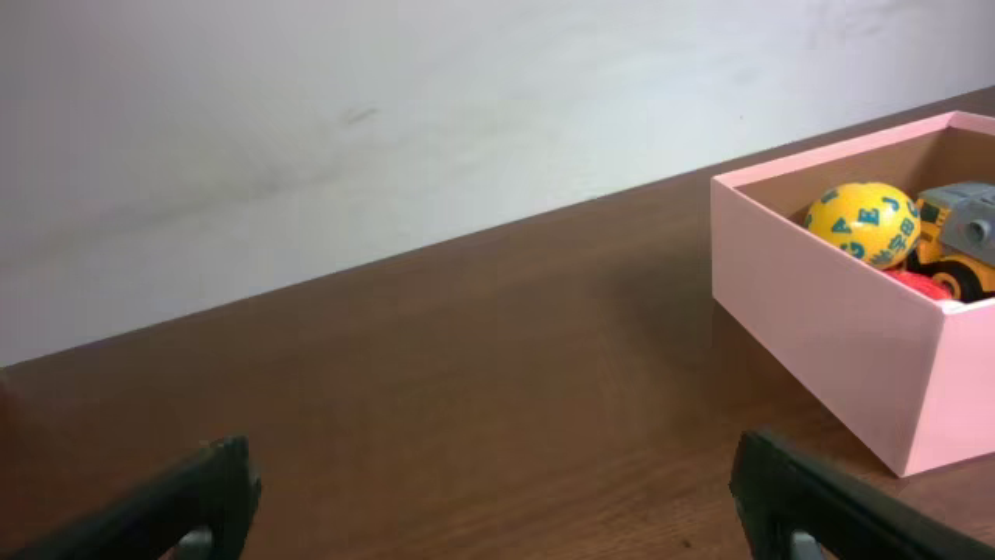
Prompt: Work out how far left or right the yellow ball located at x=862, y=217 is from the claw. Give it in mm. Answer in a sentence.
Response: The arm's lateral step to align the jaws with the yellow ball located at x=862, y=217 is 240 millimetres to the right.

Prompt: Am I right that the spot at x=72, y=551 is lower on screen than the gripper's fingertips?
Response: Yes.

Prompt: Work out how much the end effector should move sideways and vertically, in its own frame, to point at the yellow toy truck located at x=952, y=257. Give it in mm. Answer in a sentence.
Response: Aligning the claw with the yellow toy truck located at x=952, y=257 in the tool frame takes 295 millimetres to the right and 57 millimetres down.

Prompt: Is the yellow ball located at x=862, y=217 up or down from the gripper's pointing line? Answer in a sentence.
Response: For pointing at the yellow ball located at x=862, y=217, the required vertical shift in the tool frame is down.

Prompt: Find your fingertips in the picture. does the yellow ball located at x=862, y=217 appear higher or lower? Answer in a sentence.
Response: In the picture, the yellow ball located at x=862, y=217 appears higher than the fingertips.

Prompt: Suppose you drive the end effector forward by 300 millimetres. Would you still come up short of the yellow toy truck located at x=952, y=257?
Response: No.

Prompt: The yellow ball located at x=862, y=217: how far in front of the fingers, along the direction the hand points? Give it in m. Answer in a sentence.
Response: Along the tool axis, the yellow ball located at x=862, y=217 sits beyond the tool tip by 0.245 metres.

